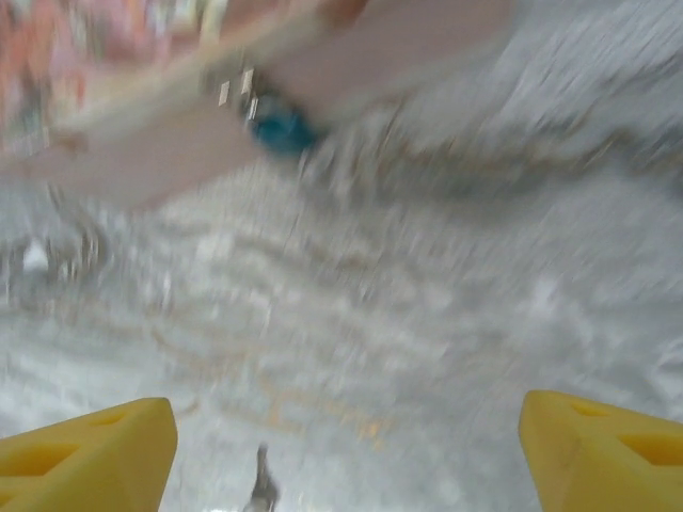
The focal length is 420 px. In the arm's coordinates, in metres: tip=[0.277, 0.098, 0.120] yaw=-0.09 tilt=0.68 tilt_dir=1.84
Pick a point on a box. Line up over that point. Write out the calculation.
Box: at (139, 118)
Spot straight below the gripper: (411, 372)
Error right in the image: about -0.093 m
Error up in the image: about 0.104 m
Image right, in the arm's axes = (cos(yaw), sin(yaw)) = (cos(-0.09), sin(-0.09)) = (0.996, -0.090)
Image up, in the arm's axes = (-sin(yaw), cos(yaw)) = (0.090, 0.996)
Move = error right * image right + error up * image up = -0.093 * (0.996, -0.090) + 0.104 * (0.090, 0.996) = (-0.083, 0.112) m
Goal = tip + move = (0.277, 0.098) + (-0.083, 0.112) = (0.194, 0.210) m
Distance to move = sqrt((-0.083)^2 + 0.112^2) = 0.139 m
Already lined up (within 0.02 m)? 0.139 >= 0.02, so no
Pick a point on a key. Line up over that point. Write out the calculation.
Key: at (260, 488)
Spot straight below the gripper: (411, 372)
Error right in the image: about -0.078 m
Error up in the image: about -0.056 m
Image right, in the arm's axes = (cos(yaw), sin(yaw)) = (cos(-0.09), sin(-0.09)) = (0.996, -0.090)
Image up, in the arm's axes = (-sin(yaw), cos(yaw)) = (0.090, 0.996)
Move = error right * image right + error up * image up = -0.078 * (0.996, -0.090) + (-0.056) * (0.090, 0.996) = (-0.083, -0.049) m
Goal = tip + move = (0.277, 0.098) + (-0.083, -0.049) = (0.194, 0.049) m
Distance to move = sqrt((-0.083)^2 + (-0.049)^2) = 0.096 m
Already lined up (within 0.02 m)? 0.096 >= 0.02, so no
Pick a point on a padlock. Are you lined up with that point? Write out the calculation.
Padlock: at (283, 128)
Spot straight below the gripper: (411, 372)
Error right in the image: about -0.048 m
Error up in the image: about 0.113 m
Image right, in the arm's axes = (cos(yaw), sin(yaw)) = (cos(-0.09), sin(-0.09)) = (0.996, -0.090)
Image up, in the arm's axes = (-sin(yaw), cos(yaw)) = (0.090, 0.996)
Move = error right * image right + error up * image up = -0.048 * (0.996, -0.090) + 0.113 * (0.090, 0.996) = (-0.038, 0.117) m
Goal = tip + move = (0.277, 0.098) + (-0.038, 0.117) = (0.239, 0.215) m
Distance to move = sqrt((-0.038)^2 + 0.117^2) = 0.123 m
Lined up (within 0.02 m)? 0.123 >= 0.02, so no
